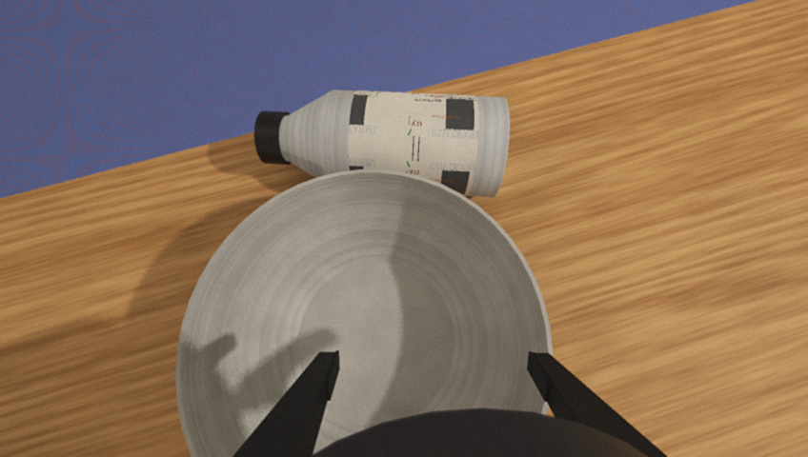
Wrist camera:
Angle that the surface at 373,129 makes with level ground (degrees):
17°
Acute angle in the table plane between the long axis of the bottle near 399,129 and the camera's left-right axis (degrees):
4°
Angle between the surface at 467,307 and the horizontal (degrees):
49°
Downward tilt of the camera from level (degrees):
72°
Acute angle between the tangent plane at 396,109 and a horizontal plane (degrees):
6°
